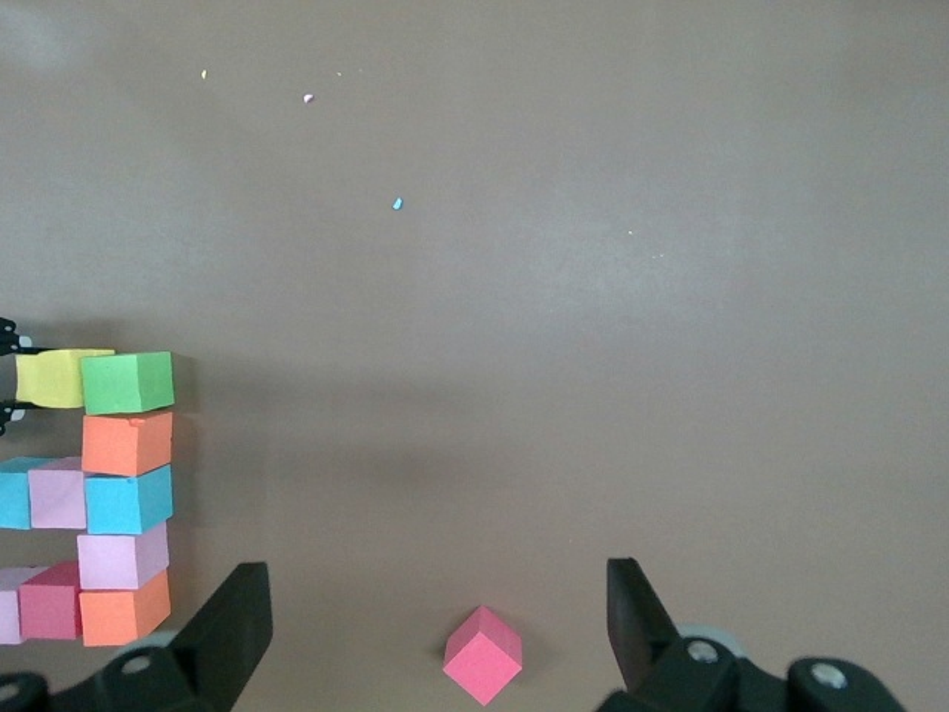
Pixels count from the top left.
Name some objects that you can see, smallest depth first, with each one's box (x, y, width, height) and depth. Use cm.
- green cube: [82, 352, 93, 63], 58.2 cm
- orange cube: [82, 411, 90, 65], 58.7 cm
- pink cube: [443, 607, 79, 99], 59.1 cm
- blue cube: [86, 466, 87, 69], 59.7 cm
- light purple cube: [28, 457, 58, 73], 60.1 cm
- light purple cube: [77, 522, 92, 68], 60.3 cm
- orange cube: [79, 570, 92, 77], 60.4 cm
- blue cube: [0, 457, 52, 73], 60.6 cm
- pink cube: [19, 562, 63, 77], 61.0 cm

